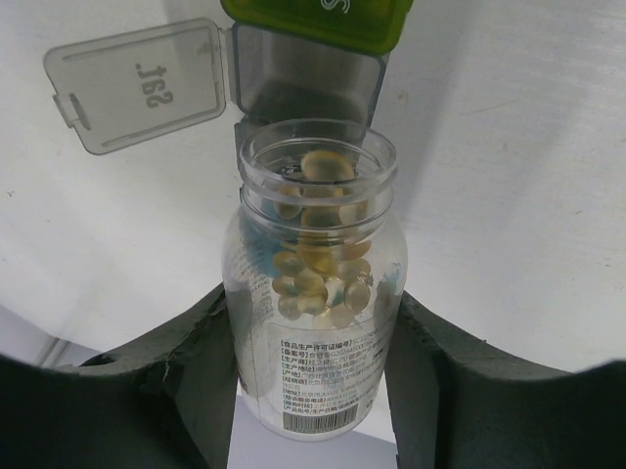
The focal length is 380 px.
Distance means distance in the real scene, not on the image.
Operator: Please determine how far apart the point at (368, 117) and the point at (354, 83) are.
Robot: 0.5 in
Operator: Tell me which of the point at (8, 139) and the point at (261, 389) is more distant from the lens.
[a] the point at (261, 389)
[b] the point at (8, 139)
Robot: b
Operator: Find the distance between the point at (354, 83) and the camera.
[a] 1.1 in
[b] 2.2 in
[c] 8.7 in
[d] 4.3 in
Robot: d
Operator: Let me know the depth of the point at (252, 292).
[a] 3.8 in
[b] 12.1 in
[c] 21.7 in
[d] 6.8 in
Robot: a
